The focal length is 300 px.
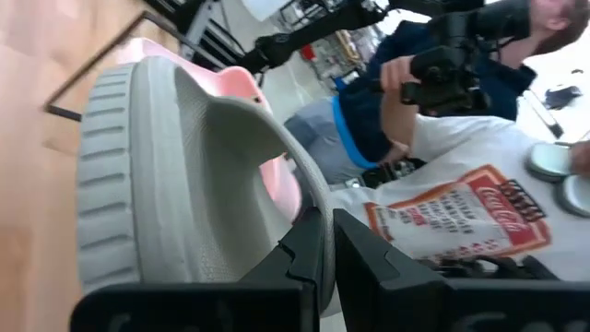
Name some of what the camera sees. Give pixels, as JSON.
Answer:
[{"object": "person", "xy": [442, 185]}]

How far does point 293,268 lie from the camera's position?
0.206 feet

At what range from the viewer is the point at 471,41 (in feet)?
1.61

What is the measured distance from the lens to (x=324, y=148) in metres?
1.36

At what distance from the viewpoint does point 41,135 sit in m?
0.32

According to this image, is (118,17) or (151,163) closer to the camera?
(151,163)

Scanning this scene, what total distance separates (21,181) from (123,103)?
29.2 cm

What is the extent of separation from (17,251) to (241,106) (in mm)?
273

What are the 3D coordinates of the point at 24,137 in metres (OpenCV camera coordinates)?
(-0.280, -0.032, 0.303)

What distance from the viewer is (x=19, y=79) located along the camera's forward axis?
12.78 inches

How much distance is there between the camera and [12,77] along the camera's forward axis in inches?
12.58

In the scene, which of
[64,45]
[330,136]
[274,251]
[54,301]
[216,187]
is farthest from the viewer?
[330,136]

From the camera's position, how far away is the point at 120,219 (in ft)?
0.24

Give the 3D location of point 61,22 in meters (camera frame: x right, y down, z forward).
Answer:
(-0.323, -0.200, 0.404)

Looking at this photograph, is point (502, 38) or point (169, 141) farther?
point (502, 38)

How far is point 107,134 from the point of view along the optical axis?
0.274ft

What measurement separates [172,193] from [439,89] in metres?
0.52
